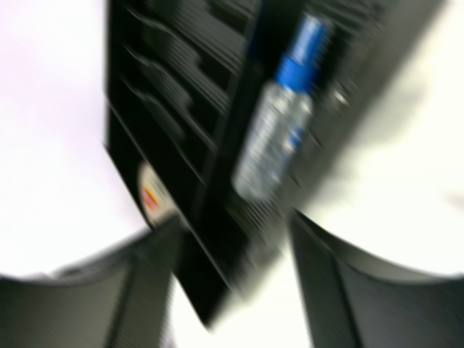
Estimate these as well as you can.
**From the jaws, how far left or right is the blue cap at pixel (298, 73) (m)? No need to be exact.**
0.04 m to the right

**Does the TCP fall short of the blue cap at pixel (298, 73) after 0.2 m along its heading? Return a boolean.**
false

